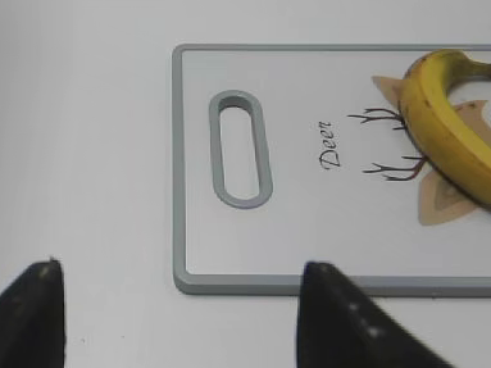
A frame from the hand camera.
**Which way, right or left in the camera view, would the grey handle need to slide to close the horizontal gap with the banana?**
Right

**To blur out the banana for privacy, which half of the image can stay sharp, left or right?**
Left

